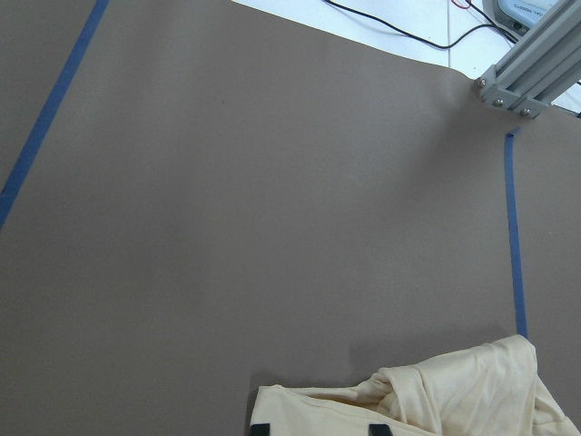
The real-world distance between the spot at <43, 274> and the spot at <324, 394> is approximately 19.9 centimeters.
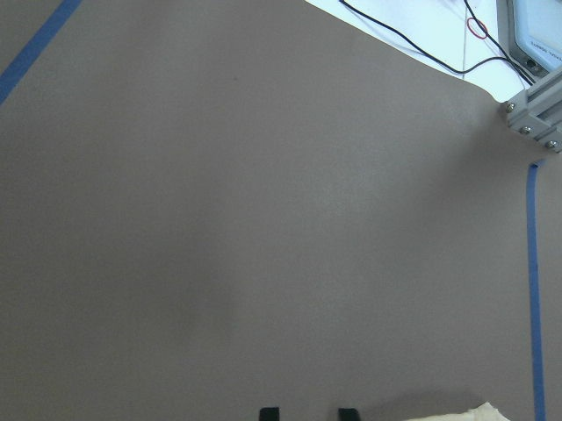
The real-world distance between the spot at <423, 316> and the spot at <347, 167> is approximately 11.8 centimeters.
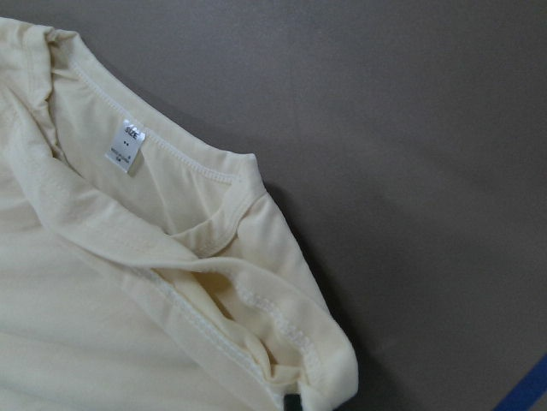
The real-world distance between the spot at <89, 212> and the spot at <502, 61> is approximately 23.0 centimeters.
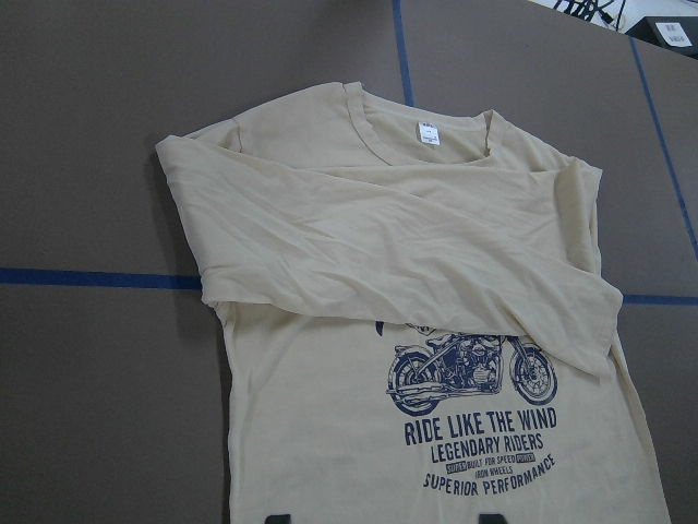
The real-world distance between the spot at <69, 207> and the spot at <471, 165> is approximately 36.0 centimeters.
